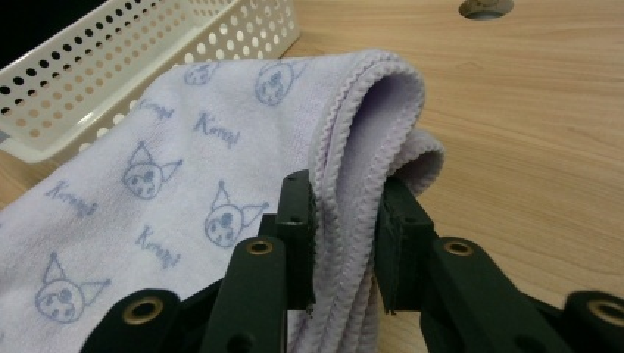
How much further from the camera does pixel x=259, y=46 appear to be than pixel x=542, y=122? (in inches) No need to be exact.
Approximately 4 inches.

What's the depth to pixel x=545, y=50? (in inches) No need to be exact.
Approximately 10 inches.

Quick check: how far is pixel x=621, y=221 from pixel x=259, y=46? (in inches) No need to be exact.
Approximately 12 inches.

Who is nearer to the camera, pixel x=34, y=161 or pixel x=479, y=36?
Pixel x=34, y=161.

